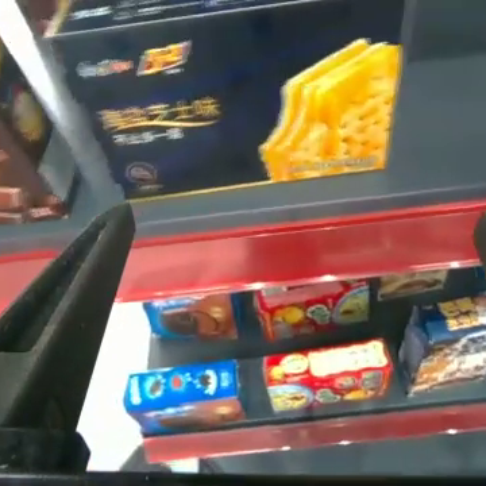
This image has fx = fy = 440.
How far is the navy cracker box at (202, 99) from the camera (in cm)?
20.9
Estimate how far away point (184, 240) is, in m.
0.243
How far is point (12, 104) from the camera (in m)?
0.207
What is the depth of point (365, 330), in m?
0.583
